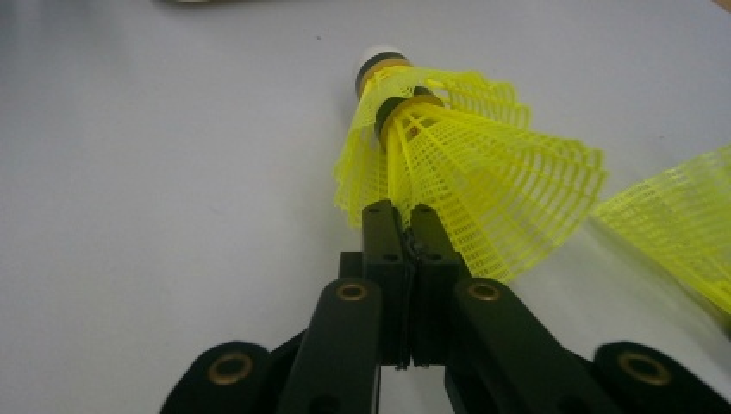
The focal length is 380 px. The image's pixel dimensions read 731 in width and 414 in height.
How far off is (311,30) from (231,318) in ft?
0.50

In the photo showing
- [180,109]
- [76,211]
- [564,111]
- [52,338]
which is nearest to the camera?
[52,338]

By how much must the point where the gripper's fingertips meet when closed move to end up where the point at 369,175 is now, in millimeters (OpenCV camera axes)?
(-7, -20, 19)

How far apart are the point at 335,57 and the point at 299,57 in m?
0.02

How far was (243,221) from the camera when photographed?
13.8 cm

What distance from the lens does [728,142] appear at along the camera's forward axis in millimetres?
182

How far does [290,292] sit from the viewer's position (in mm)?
127

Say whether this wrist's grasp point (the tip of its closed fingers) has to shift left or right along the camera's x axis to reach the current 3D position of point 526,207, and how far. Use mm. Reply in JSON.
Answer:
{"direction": "right", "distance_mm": 46}

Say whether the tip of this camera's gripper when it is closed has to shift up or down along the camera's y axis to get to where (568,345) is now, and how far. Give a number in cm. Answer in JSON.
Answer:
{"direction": "down", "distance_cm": 3.8}

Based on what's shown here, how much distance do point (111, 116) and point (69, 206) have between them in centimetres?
4.4

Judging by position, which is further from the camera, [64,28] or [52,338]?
[64,28]

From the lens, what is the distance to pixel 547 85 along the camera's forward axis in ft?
0.63

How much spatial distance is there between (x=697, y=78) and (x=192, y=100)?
26.6cm

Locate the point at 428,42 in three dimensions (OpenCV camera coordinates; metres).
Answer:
(0.035, -0.090, 0.201)

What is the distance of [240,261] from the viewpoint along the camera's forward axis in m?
0.13

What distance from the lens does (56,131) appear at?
151 mm

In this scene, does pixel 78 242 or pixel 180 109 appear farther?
pixel 180 109

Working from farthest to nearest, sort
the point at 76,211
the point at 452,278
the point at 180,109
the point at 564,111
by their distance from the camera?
1. the point at 564,111
2. the point at 180,109
3. the point at 76,211
4. the point at 452,278

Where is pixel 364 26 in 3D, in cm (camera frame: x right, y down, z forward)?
(0.0, -9.9, 20.3)

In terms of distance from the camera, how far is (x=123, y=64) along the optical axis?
0.17m

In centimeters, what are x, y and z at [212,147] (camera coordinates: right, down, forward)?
(-6.2, -2.5, 15.4)

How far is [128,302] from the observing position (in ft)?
0.39

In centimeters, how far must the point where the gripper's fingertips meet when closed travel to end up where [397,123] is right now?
3.4

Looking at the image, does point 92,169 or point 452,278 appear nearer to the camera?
point 452,278

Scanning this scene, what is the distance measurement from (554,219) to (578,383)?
8.8cm

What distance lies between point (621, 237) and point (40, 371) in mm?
204

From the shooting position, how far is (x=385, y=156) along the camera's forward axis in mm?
128
